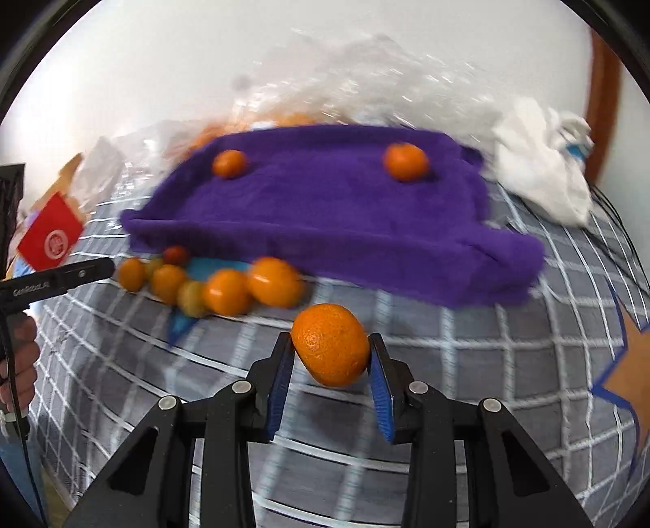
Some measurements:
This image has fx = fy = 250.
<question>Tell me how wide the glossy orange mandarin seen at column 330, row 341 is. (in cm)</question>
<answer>2.9cm.</answer>
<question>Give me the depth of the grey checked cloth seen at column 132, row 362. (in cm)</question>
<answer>14.8cm.</answer>
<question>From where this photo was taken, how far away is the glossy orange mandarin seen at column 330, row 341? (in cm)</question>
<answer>9.5cm.</answer>
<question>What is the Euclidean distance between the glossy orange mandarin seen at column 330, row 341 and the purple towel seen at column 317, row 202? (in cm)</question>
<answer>16.5cm.</answer>
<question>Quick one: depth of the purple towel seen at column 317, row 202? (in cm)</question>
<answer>22.9cm.</answer>
